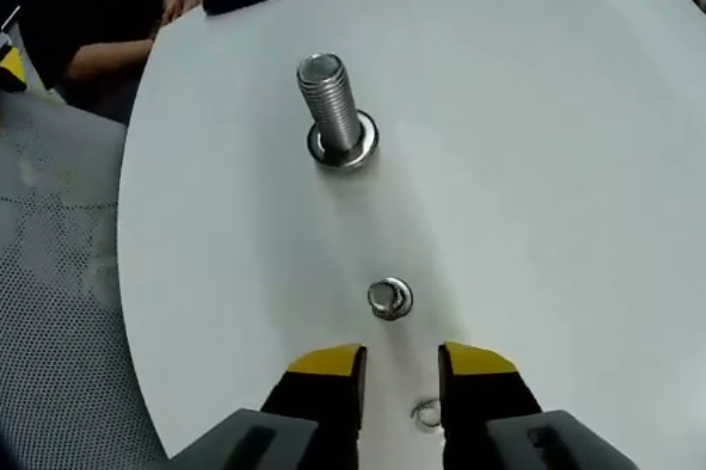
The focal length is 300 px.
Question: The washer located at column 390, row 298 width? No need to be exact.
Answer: The washer located at column 390, row 298 measures 21 mm across.

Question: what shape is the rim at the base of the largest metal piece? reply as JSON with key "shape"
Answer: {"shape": "round"}

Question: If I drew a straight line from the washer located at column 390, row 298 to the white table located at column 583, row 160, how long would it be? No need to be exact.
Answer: In the real scene, the washer located at column 390, row 298 and the white table located at column 583, row 160 are separated by 146 mm, point to point.

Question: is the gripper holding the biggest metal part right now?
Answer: No, it's standing on its own, clear of the gripper.

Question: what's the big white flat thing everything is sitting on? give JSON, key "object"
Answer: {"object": "table"}

